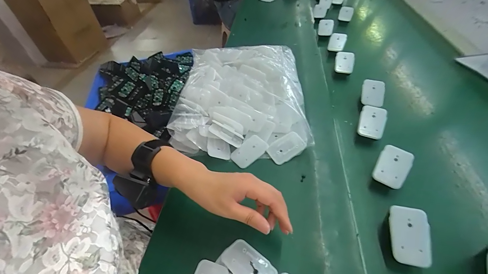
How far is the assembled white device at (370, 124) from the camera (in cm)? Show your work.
Edges: (376, 107), (368, 138)
Real size ~ 6.2 cm
Size in pixels = sqrt((376 - 368)**2 + (138 - 107)**2) = 32 px
Focal length ~ 230 px
Distance = focal length * real size / size in pixels = 230 * 6.2 / 32 = 44.6 cm
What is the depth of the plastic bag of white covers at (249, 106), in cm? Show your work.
Edges: (167, 125), (309, 125)
Real size ~ 32.1 cm
Size in pixels = 309 - 167 = 142 px
Distance = focal length * real size / size in pixels = 230 * 32.1 / 142 = 52.0 cm
